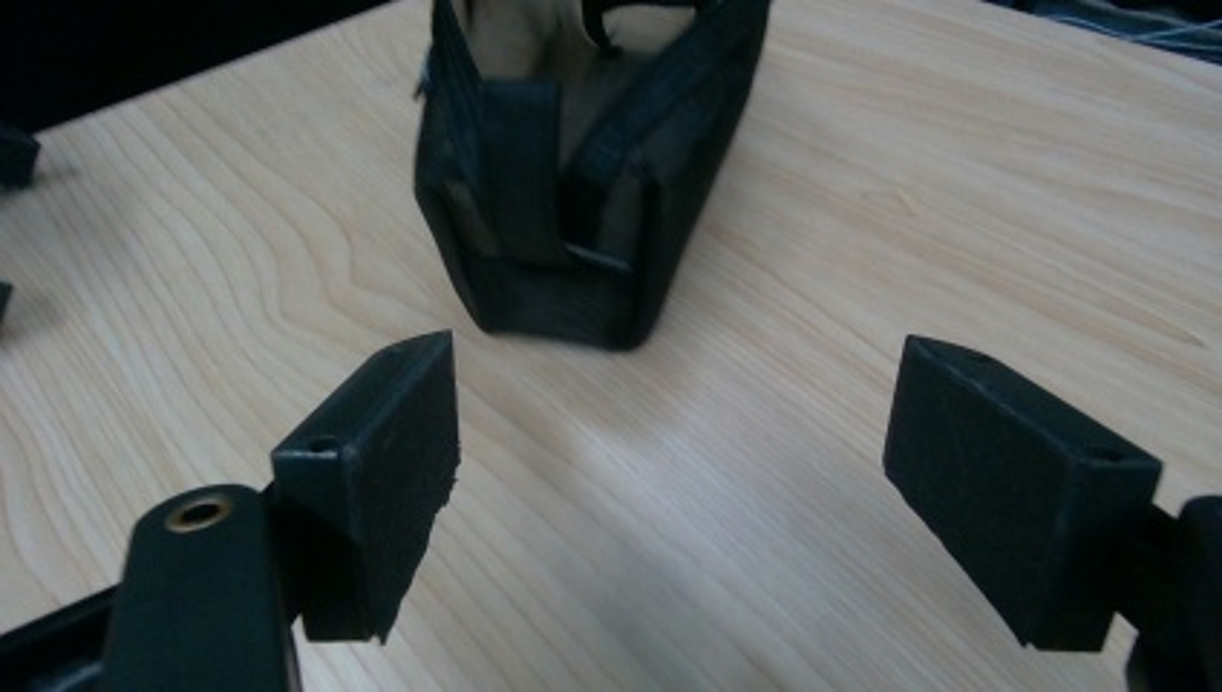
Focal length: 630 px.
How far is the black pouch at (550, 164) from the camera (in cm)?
16.7
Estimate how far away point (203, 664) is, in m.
0.046
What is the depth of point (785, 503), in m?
0.159
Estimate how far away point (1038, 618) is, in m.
0.070
